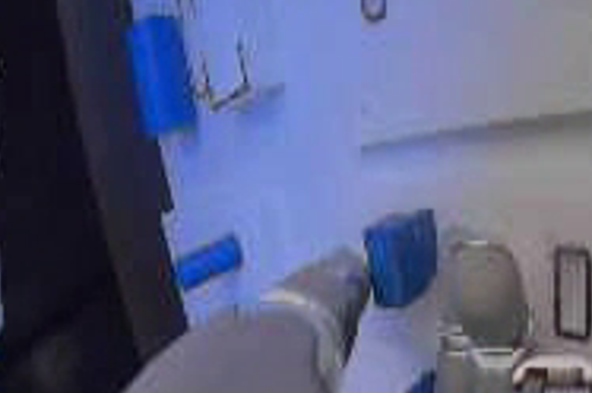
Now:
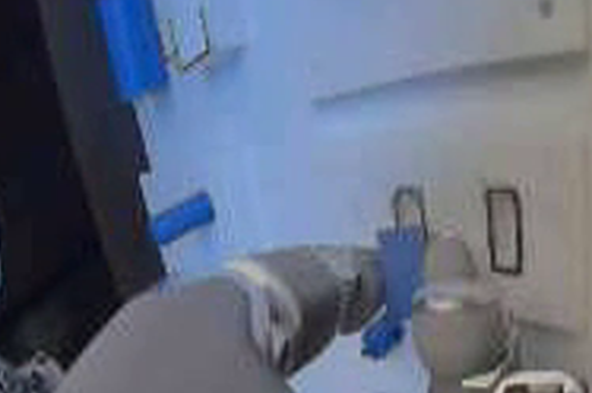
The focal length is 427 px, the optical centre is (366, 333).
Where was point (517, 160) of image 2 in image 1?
[589, 219]
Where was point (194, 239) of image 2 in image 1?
[220, 285]
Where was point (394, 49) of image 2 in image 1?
[455, 95]
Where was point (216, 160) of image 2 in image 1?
[247, 203]
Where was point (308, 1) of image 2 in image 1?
[359, 40]
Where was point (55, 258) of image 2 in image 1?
[69, 291]
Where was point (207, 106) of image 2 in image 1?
[239, 145]
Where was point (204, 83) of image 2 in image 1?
[237, 122]
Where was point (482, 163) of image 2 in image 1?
[550, 220]
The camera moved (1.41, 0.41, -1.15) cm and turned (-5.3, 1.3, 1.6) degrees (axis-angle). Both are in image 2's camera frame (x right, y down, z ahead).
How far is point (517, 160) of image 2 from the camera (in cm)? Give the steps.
Same point in image 1: (589, 219)
Lens distortion: too large to triangulate
Depth ≈ 12.0 cm
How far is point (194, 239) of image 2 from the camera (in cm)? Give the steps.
Same point in image 1: (220, 285)
Lens distortion: too large to triangulate
Depth ≈ 29.1 cm
